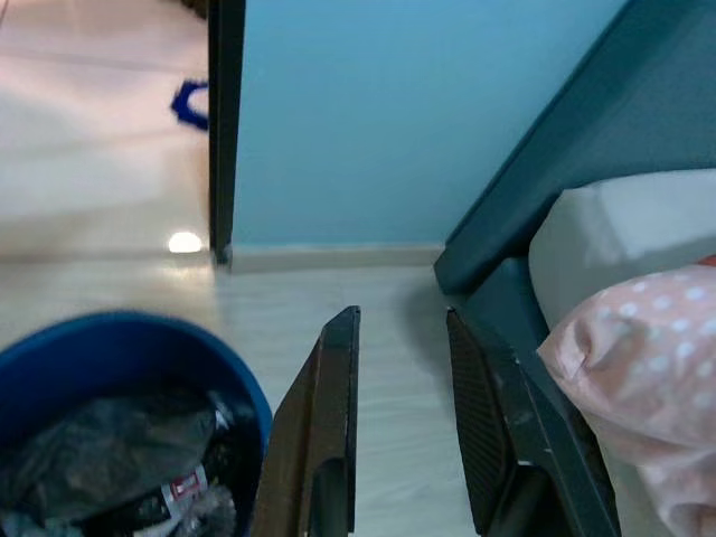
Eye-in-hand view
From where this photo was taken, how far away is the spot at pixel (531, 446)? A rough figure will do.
0.07 metres, roughly.
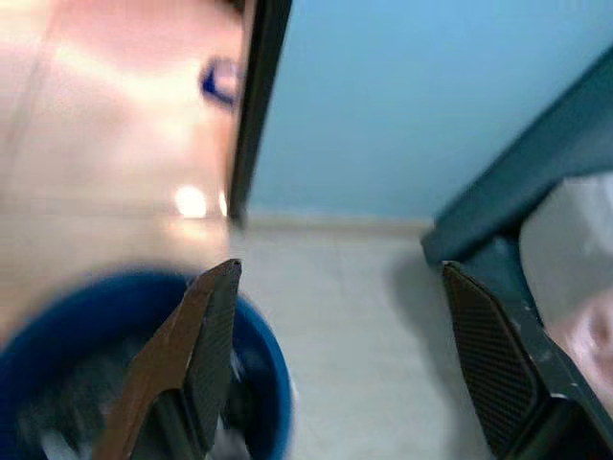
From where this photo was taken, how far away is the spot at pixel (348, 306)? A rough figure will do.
0.78 metres, roughly.
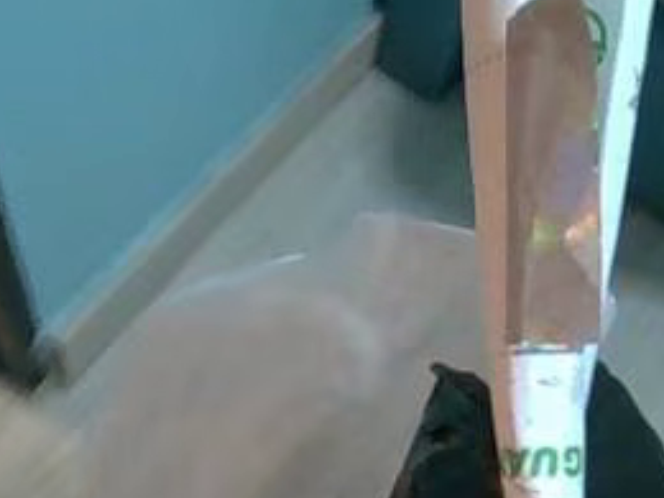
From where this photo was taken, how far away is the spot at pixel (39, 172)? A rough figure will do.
0.60 metres, roughly.
